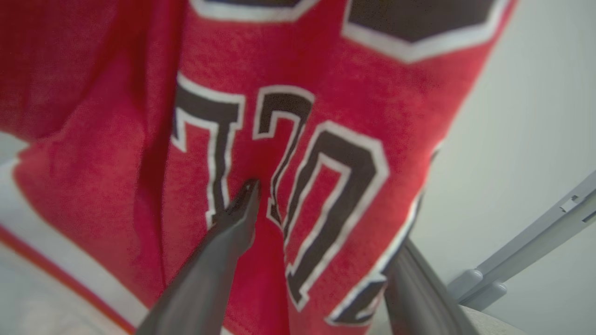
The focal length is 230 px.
Say the depth of the point at <525, 279>.
A: 18.1 cm B: 30.2 cm C: 50.5 cm D: 10.8 cm
C
From where this photo was taken, how far away is the point at <537, 151>?
A: 23.1 cm B: 7.3 cm C: 12.9 cm D: 41.1 cm
D
If I'm looking through this camera, how far away is the point at <518, 321>?
A: 15.7 cm B: 54.6 cm C: 102.0 cm D: 29.2 cm
B
Could you check if the point at <500, 261> is closer to the camera than 30 cm?
A: Yes B: No
B
If I'm looking through this camera, how far away is the point at <535, 319>?
A: 14.0 cm B: 27.2 cm C: 7.2 cm D: 52.8 cm
D
